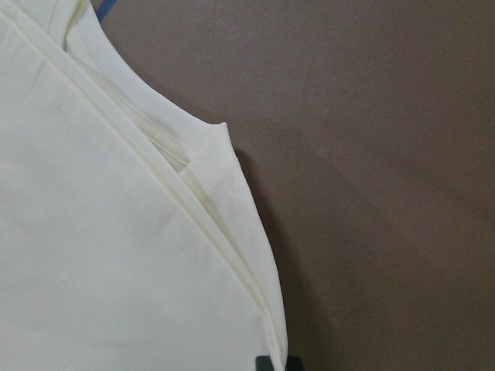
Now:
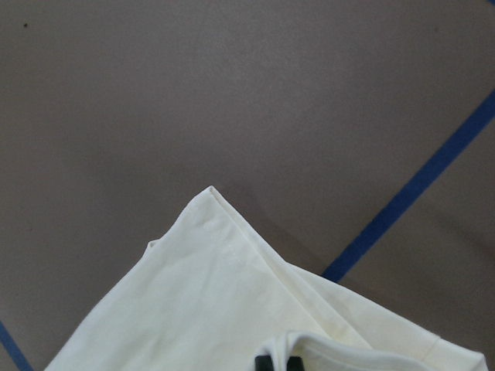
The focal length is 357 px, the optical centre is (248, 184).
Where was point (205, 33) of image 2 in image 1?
out of view
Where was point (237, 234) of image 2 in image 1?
out of view
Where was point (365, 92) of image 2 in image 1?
out of view
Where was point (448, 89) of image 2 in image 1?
out of view
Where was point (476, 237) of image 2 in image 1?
out of view
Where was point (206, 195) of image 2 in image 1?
out of view
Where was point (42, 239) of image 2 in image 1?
out of view
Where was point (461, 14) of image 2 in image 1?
out of view
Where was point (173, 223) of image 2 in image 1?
out of view
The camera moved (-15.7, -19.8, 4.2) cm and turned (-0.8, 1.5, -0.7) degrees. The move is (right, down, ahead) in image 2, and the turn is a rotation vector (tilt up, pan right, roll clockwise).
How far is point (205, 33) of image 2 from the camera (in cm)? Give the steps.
In image 1: out of view, so can't triangulate
Estimated depth ≈ 25.9 cm
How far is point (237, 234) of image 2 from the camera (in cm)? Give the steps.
In image 1: out of view, so can't triangulate
Estimated depth ≈ 21.9 cm
